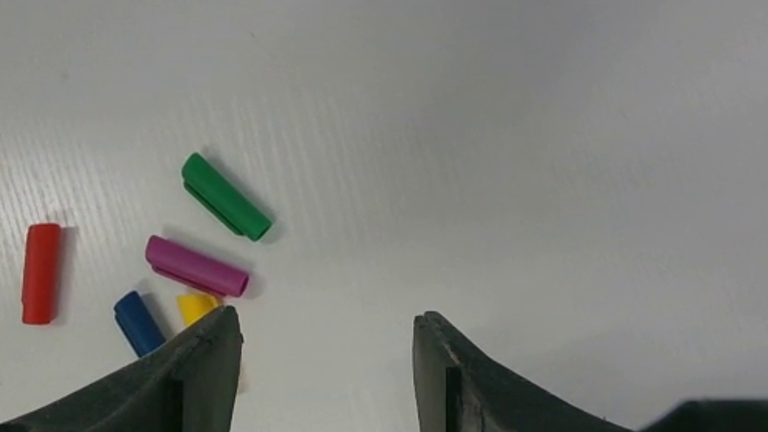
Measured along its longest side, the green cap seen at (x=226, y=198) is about 4.2 cm.
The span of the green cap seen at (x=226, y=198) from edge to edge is 1.5 cm.
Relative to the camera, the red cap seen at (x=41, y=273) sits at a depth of 24.6 cm.
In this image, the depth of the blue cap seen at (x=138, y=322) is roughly 24.2 cm.
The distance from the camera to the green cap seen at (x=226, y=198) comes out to 23.9 cm.
